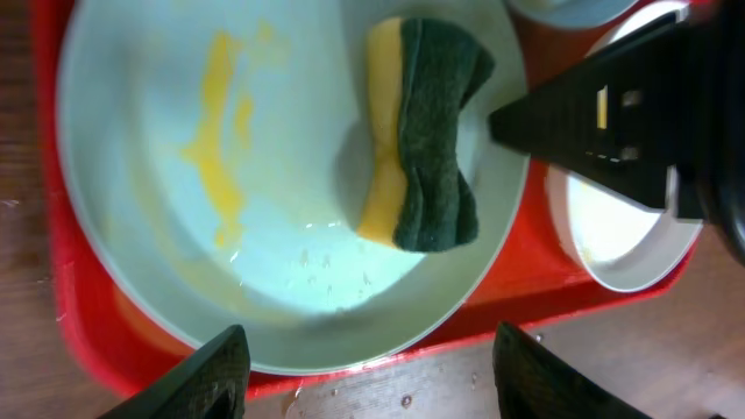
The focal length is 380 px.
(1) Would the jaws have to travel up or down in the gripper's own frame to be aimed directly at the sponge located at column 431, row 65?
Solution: up
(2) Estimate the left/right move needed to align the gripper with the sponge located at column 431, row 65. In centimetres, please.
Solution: right: 2.4 centimetres
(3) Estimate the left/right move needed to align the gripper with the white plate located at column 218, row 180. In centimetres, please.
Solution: left: 5.9 centimetres
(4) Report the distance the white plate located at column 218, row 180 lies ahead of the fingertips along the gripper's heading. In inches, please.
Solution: about 2.6 inches
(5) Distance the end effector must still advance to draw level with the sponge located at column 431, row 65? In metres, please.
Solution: about 0.092 metres
